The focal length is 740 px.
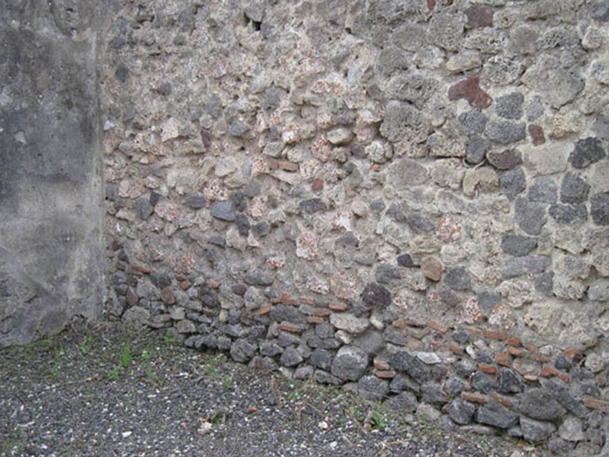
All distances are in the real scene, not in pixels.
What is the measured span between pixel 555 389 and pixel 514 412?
8.9 inches

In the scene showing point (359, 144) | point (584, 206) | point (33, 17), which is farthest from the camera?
point (33, 17)

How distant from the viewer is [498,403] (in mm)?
3209

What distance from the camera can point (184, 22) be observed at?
4159mm

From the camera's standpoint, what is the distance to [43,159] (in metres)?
4.31

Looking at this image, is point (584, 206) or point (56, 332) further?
point (56, 332)

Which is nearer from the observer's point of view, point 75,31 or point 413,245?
point 413,245

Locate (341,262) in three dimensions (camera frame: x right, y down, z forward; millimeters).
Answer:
(183, 166, 3614)

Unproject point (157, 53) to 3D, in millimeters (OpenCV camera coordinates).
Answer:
(-858, -1026, 4301)

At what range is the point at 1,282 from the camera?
421cm

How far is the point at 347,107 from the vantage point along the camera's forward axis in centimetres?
352

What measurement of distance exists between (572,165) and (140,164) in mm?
2546

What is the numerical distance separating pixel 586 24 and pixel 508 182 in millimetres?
680

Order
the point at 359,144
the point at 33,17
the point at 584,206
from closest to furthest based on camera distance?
the point at 584,206, the point at 359,144, the point at 33,17

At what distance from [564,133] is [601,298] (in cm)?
67

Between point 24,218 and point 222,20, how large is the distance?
1.61 m

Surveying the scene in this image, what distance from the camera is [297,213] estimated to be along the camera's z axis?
12.3 feet

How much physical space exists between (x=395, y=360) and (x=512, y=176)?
1034 mm

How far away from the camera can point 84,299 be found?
15.0 ft

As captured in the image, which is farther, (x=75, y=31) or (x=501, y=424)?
(x=75, y=31)

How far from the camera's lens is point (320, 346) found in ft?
12.3

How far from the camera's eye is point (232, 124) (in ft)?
13.1

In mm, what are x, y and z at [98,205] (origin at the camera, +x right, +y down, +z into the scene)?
(-1290, -143, 4595)
